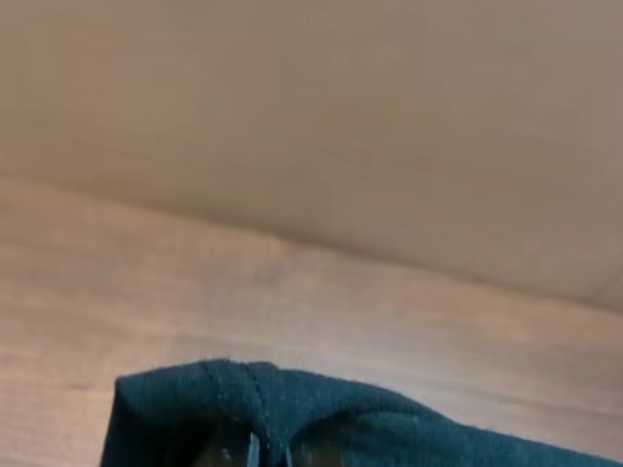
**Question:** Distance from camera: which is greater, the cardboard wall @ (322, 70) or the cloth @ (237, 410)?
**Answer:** the cardboard wall

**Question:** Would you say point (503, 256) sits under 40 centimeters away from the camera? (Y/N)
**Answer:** N

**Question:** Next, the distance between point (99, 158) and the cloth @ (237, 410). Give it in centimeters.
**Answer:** approximately 62.3 centimeters

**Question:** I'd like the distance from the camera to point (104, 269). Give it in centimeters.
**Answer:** approximately 64.4 centimeters

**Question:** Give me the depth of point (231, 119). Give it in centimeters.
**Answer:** approximately 57.6 centimeters

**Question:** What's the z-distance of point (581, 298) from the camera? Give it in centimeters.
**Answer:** approximately 77.3 centimeters

